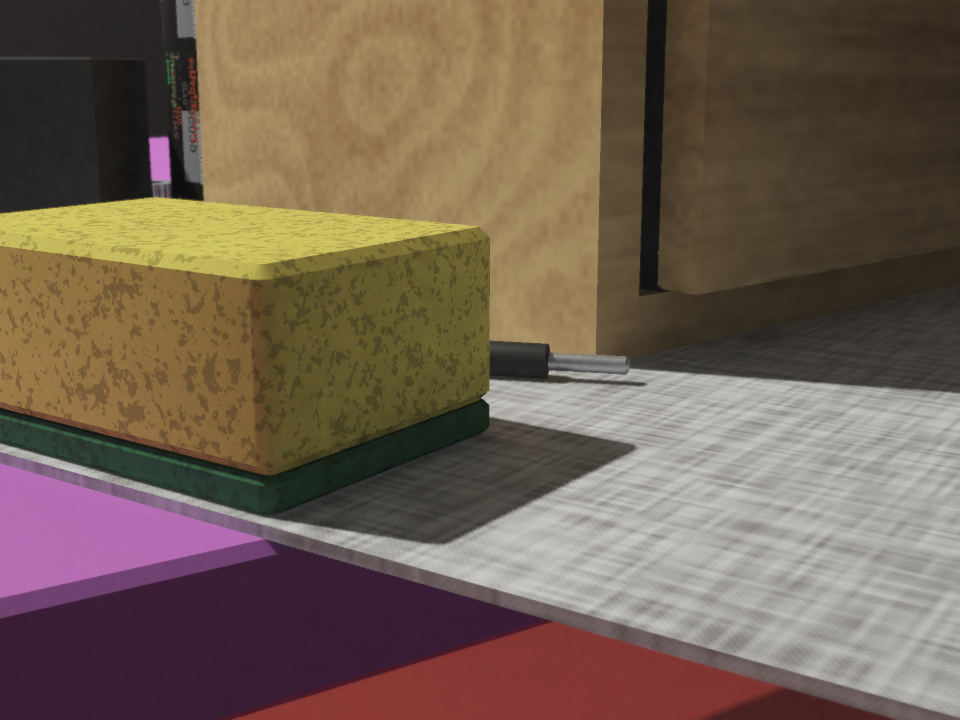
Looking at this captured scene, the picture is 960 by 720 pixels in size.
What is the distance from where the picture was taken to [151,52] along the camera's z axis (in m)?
2.022

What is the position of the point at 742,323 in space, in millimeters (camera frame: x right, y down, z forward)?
(68, -9, 326)

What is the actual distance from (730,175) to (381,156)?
0.096m

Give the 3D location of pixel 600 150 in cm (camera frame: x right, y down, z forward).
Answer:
(2.7, -4.6, 27.9)

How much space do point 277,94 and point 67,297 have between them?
0.569 ft

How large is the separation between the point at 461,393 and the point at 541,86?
93 mm

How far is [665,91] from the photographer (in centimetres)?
29.0

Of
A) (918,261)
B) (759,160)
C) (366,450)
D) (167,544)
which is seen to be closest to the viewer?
(167,544)

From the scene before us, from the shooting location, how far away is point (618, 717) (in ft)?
6.088

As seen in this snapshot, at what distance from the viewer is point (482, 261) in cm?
22.8

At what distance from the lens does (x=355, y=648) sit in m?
0.201

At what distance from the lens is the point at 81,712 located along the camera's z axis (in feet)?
0.579

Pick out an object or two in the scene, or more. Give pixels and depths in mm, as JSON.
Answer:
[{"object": "box", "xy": [73, 132], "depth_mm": 440}, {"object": "plug", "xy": [546, 361], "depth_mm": 276}]

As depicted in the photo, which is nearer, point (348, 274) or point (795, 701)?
point (348, 274)

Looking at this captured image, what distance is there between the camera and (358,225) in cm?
23.1

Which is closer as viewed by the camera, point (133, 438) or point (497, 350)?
point (133, 438)

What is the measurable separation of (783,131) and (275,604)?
17.8 centimetres

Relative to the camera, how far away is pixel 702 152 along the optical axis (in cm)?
28.5
